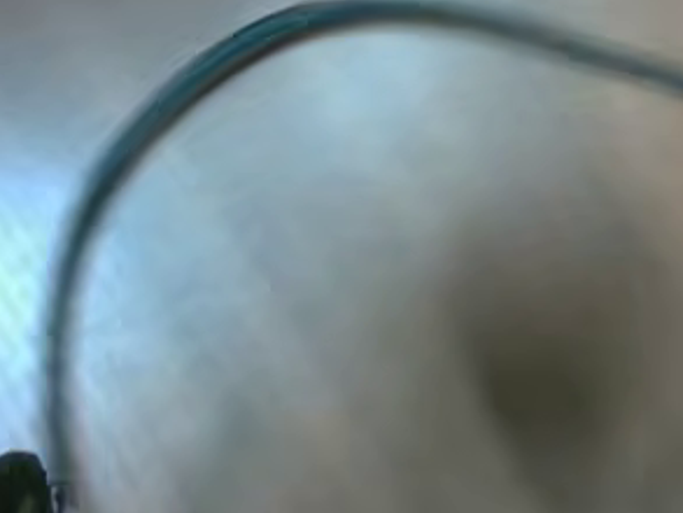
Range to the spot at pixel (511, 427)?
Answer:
181 mm
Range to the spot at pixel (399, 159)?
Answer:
180 mm
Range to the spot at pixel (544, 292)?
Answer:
178 mm
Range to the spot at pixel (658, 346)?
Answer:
175 mm
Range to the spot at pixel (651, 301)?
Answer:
174 mm
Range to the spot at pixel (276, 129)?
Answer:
183 mm
